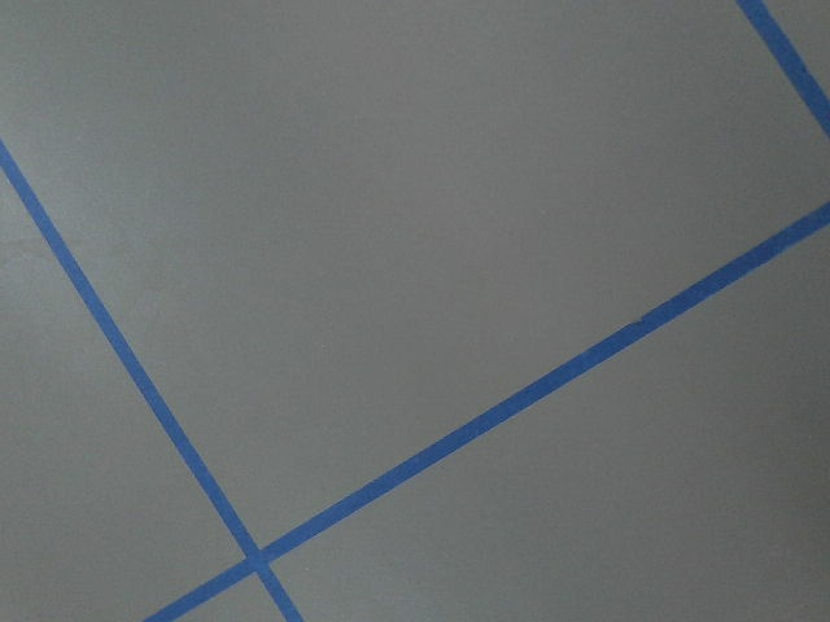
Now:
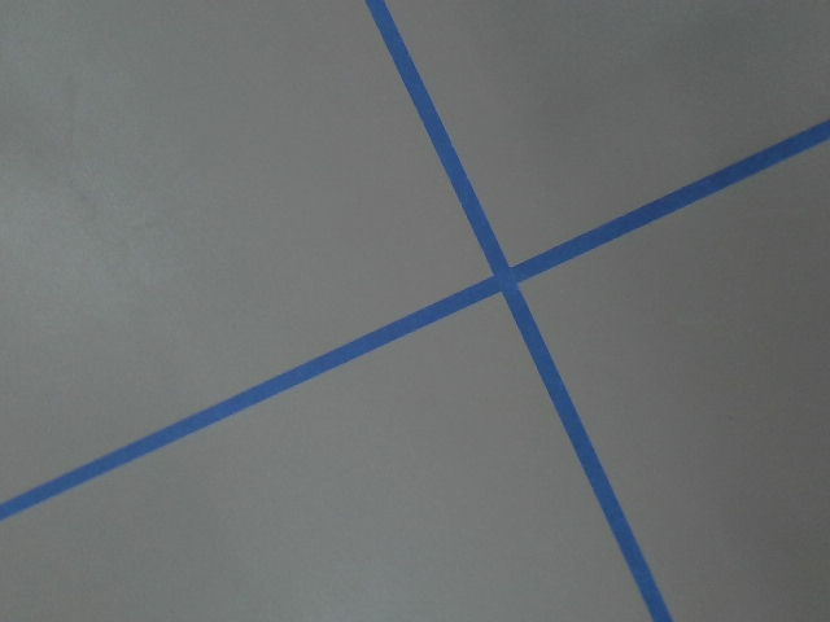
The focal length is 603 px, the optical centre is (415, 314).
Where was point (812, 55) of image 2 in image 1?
[496, 329]
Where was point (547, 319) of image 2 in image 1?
[302, 591]
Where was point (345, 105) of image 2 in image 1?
[97, 412]
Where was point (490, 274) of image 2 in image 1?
[244, 556]
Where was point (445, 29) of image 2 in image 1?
[169, 335]
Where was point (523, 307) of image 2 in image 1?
[279, 582]
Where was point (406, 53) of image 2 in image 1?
[140, 360]
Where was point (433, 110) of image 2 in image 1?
[172, 411]
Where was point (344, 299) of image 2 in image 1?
[127, 585]
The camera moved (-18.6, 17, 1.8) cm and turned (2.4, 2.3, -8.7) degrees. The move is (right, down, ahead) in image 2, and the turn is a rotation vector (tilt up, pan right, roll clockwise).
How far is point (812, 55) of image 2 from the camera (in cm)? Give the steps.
Match in image 1: (496, 329)
Lens distortion: small
Without the rotation = (496, 329) rotated by (-2.4, -2.3, 8.7) degrees = (467, 364)
Parallax in x = 467 - 812 = -345 px
Pixels from centre = 467 - 415 = 52 px
Depth = (focal length · move right - pixels from centre · move ahead) / parallax = (603 · (-18.6) - 52 · 1.8) / (-345) = (-11215.8 - 93.6) / (-345) = -11309.4 / (-345) = 32.8 cm
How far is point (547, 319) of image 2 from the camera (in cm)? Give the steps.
Match in image 1: (302, 591)
Lens distortion: small
Without the rotation = (302, 591) rotated by (-2.4, -2.3, 8.7) degrees = (230, 602)
Parallax in x = 230 - 547 = -317 px
Pixels from centre = 230 - 415 = -185 px
Depth = (focal length · move right - pixels from centre · move ahead) / parallax = (603 · (-18.6) - (-185) · 1.8) / (-317) = (-11215.8 - (-333)) / (-317) = -10882.8 / (-317) = 34.3 cm
